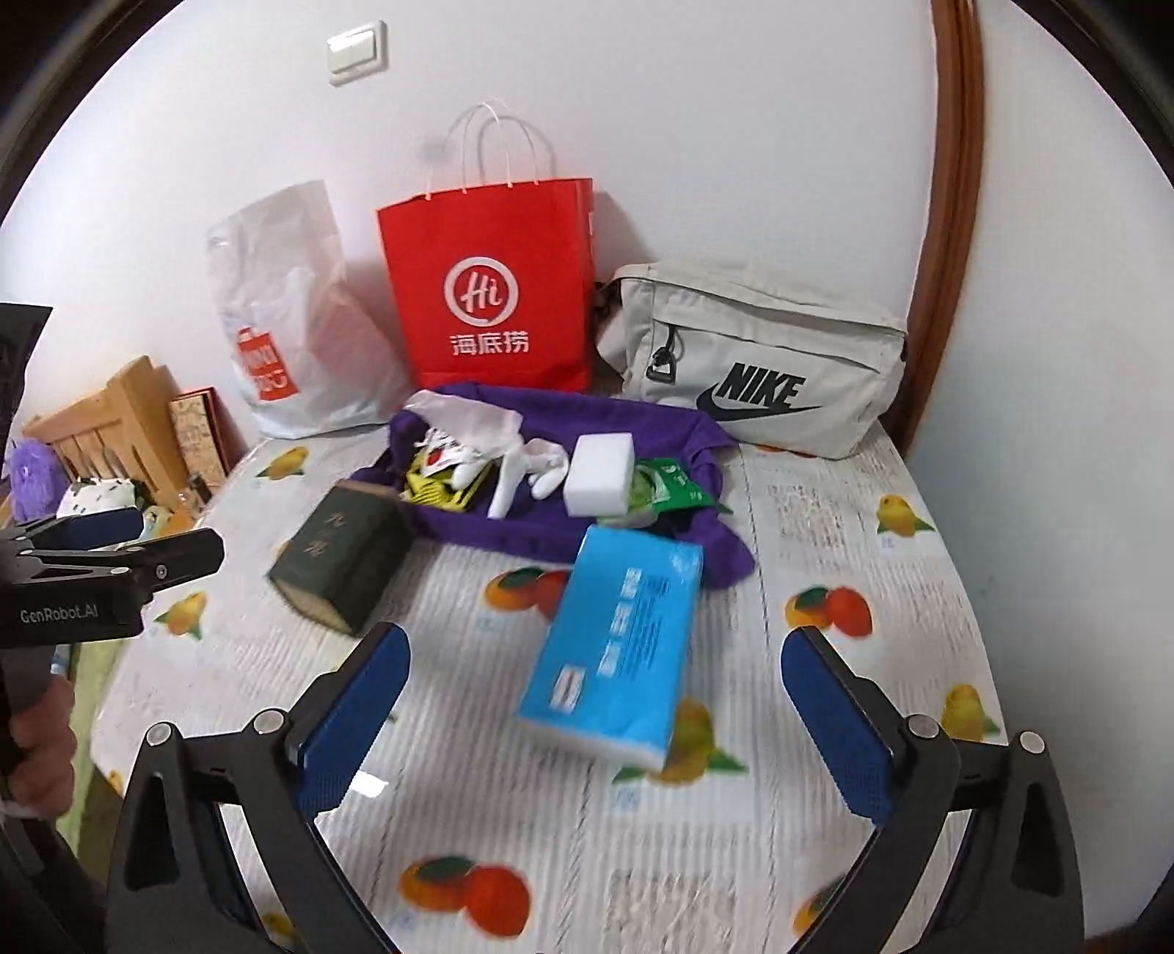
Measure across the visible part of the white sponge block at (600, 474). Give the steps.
True size ~ 5.5 cm
Opposite edges: (568, 472), (632, 476)
Apparent size = sqrt((632 - 568)**2 + (476 - 472)**2) = 64 px
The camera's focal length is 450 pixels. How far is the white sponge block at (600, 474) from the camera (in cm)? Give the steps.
Distance = focal length * true size / apparent size = 450 * 5.5 / 64 = 38.7 cm
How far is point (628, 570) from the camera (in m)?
0.305
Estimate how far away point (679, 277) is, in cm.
42.2
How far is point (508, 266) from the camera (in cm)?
43.6
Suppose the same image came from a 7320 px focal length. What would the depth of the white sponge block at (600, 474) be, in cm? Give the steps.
Distance = focal length * true size / apparent size = 7320 * 5.5 / 64 = 629.1 cm
